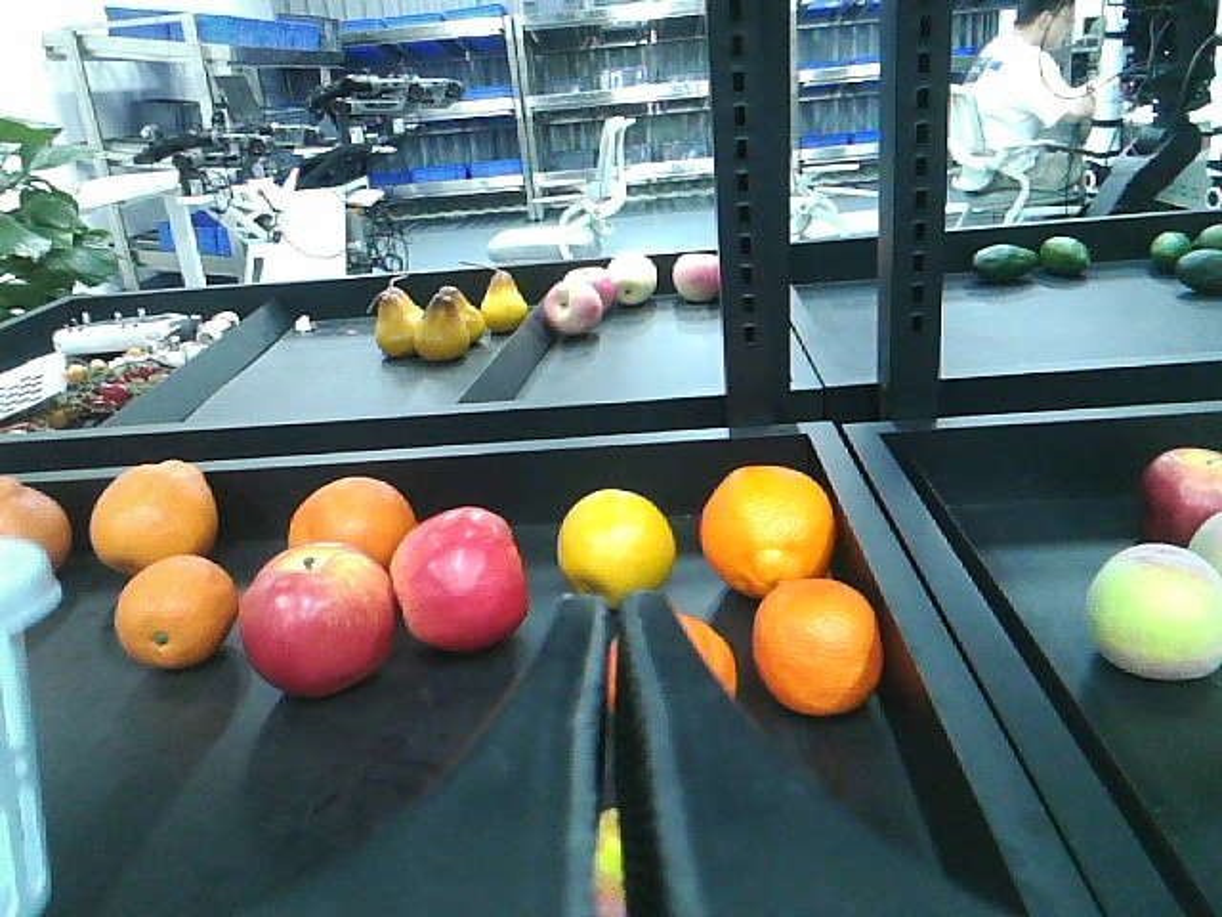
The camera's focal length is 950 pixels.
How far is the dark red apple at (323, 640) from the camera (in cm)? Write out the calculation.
Physical size ≈ 9.4 cm
Edge pixels: (300, 547), (336, 692)
Apparent size = √((336 − 300)² + (692 − 547)²) = 149 px
Distance = focal length × physical size / apparent size = 950 × 9.4 / 149 = 59.9 cm
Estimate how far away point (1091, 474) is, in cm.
76.9
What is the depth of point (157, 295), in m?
1.584
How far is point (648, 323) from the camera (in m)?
1.402
